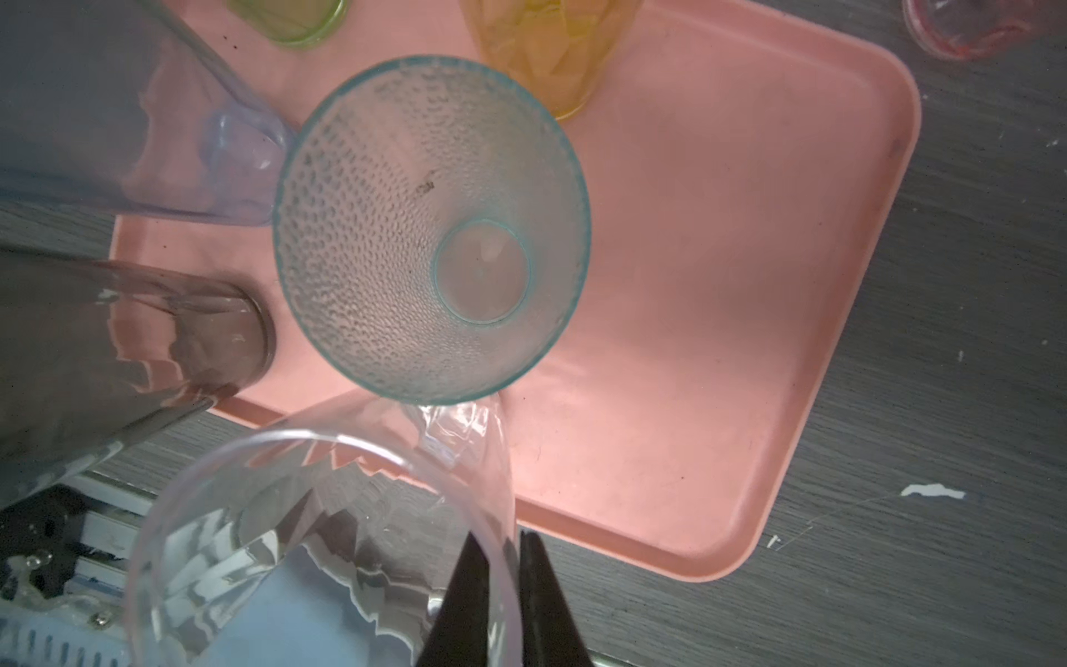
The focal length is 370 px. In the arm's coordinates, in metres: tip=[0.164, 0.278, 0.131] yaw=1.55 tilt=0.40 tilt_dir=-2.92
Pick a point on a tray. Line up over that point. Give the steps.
Tray: pixel (721, 289)
Spot straight below the gripper: (526, 413)
Offset right in the picture ≈ 0.106 m
Offset up in the picture ≈ 0.065 m
Picture right, in the arm's axes = (cos(yaw), sin(yaw)) = (cos(1.55), sin(1.55)) = (0.021, 1.000)
Picture up, in the arm's axes = (-sin(yaw), cos(yaw)) = (-1.000, 0.021)
Move = offset right × picture right + offset up × picture up = 0.106 × (0.021, 1.000) + 0.065 × (-1.000, 0.021) = (-0.063, 0.107) m
Target = tip + move = (0.164, 0.278) + (-0.063, 0.107) = (0.101, 0.385) m
Length of the move = √((-0.063)² + 0.107²) = 0.124 m
Lined up already (within 0.02 m)? 0.124 ≥ 0.02, so no
